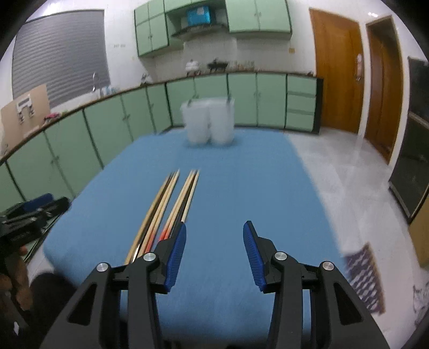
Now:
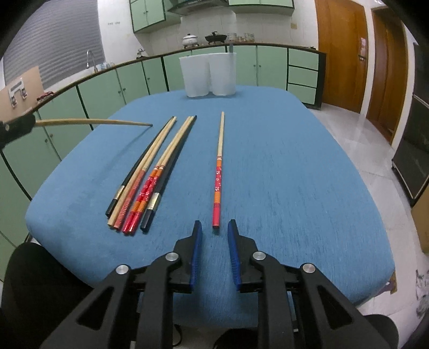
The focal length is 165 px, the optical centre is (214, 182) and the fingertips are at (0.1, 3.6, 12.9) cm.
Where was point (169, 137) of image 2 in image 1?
[173, 196]
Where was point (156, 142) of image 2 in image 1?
[163, 202]
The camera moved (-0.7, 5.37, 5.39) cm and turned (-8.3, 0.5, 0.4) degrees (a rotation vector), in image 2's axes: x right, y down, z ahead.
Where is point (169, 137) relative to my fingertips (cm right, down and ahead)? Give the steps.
Match in image 1: (173, 196)
Lens distortion: too large to triangulate
Depth ≈ 24.8 cm
Right of the camera ≈ -7.1 cm
Down from the camera ≈ -7.2 cm
Offset = (right, down, depth) − fingertips = (-7.1, -7.2, 24.8) − (0.1, 3.6, 12.9) = (-7.2, -10.8, 11.9) cm
Between the fingers? no
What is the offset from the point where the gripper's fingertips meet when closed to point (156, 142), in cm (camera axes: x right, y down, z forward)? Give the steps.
Match in image 1: (163, 202)
Lens distortion: too large to triangulate
Depth ≈ 23.0 cm
Right of the camera ≈ -8.7 cm
Down from the camera ≈ -6.0 cm
Offset = (right, down, depth) − fingertips = (-8.7, -6.0, 23.0) − (0.1, 3.6, 12.9) = (-8.8, -9.6, 10.1) cm
Between the fingers? no
